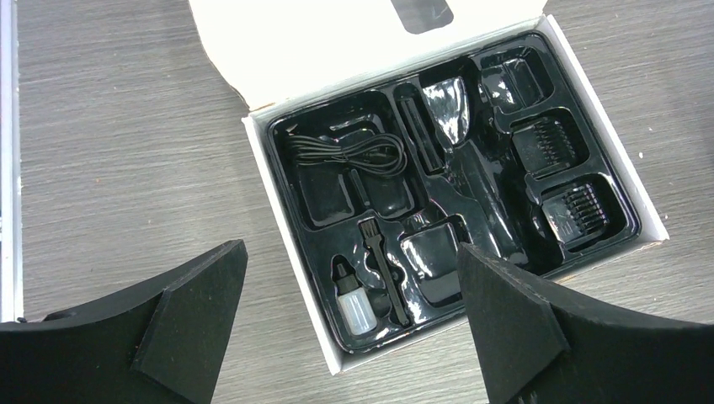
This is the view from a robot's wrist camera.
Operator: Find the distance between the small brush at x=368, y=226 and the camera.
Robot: 11.0 in
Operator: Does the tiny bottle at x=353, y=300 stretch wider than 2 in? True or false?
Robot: false
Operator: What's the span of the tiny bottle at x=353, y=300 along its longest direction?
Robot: 2.1 in
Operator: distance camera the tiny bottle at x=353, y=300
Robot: 10.6 in
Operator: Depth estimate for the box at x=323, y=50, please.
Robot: 11.6 in
